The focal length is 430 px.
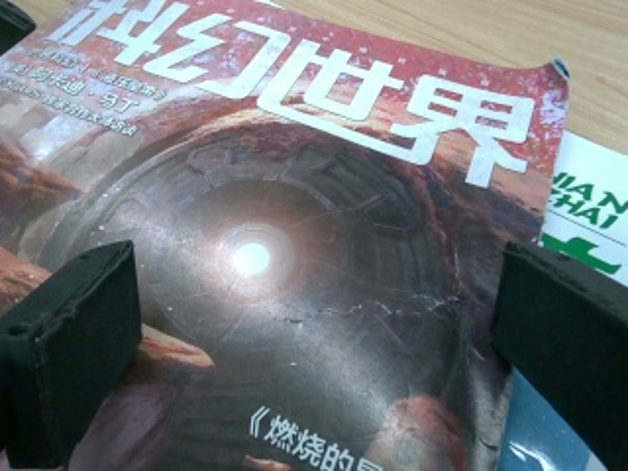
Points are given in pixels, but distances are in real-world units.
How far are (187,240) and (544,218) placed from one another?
9.5 centimetres

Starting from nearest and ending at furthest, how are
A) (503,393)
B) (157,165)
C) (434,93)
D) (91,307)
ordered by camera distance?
(91,307) → (503,393) → (157,165) → (434,93)

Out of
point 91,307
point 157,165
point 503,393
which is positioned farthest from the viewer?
point 157,165

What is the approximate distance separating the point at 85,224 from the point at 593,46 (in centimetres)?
22.3

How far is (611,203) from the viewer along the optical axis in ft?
0.436

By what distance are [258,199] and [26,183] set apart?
6.7 cm

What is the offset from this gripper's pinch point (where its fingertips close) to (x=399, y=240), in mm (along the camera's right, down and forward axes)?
(22, -7, 0)

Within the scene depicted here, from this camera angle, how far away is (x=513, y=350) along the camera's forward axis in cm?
8.8

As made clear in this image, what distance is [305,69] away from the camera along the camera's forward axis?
145 mm

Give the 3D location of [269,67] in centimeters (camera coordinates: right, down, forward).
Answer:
(-1.5, -5.7, 14.5)

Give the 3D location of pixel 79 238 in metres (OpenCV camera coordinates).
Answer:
(-0.061, 0.001, 0.105)

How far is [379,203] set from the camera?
11.8 cm

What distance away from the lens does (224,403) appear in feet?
0.294

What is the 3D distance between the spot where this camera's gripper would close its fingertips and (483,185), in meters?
0.054

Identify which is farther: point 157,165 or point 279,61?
point 279,61

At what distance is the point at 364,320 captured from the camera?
0.100m

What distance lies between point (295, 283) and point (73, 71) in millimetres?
110

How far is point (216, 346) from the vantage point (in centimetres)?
9.5

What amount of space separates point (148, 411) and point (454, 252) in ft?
0.270

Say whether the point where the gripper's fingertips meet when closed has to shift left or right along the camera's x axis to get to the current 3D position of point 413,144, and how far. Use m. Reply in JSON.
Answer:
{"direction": "right", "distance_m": 0.030}

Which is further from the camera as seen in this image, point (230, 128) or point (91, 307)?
point (230, 128)

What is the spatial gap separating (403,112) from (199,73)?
0.069m

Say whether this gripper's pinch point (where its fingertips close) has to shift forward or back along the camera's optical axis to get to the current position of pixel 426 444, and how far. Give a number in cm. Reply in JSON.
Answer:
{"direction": "back", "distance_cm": 2.4}

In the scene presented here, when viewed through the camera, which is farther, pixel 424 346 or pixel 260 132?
pixel 260 132

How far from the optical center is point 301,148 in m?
0.127

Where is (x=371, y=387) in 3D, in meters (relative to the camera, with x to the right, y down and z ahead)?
(0.012, 0.033, 0.093)

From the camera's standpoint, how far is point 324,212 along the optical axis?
0.379ft
